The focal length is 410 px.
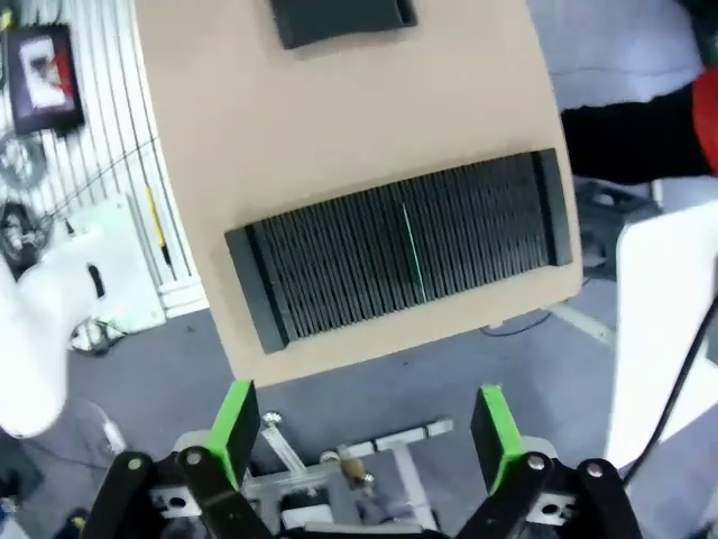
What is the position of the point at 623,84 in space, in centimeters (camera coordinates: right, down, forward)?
(122.6, -90.6, 141.0)

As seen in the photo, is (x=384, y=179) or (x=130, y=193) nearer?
(x=384, y=179)

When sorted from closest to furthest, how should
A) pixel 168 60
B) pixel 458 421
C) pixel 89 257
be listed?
pixel 168 60
pixel 89 257
pixel 458 421

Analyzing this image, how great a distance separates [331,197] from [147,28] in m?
0.384

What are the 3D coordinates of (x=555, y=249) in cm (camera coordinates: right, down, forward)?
(30.0, -4.7, 55.9)

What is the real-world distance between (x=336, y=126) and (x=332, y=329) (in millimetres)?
284

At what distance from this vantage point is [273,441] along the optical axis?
1.508 m

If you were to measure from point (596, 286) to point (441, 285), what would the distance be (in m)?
1.460

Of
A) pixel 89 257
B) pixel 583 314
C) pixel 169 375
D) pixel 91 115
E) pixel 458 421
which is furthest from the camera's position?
pixel 458 421

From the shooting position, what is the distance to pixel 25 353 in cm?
31.5

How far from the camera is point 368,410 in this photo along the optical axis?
163.1 centimetres

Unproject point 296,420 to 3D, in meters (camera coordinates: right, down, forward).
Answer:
(-0.256, 0.584, 1.599)

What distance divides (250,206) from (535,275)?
0.451m

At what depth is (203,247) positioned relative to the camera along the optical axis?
21.21 inches

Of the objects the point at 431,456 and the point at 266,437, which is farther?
the point at 431,456

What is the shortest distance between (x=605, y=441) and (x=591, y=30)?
220.0cm

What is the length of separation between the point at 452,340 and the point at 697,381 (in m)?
0.986

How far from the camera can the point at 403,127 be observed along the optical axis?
0.534m

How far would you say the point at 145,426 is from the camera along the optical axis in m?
1.528

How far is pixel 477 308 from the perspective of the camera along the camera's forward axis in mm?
608

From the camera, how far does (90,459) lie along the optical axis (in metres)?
1.548

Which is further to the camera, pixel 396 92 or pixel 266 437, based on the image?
pixel 266 437

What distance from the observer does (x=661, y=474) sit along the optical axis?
2052mm
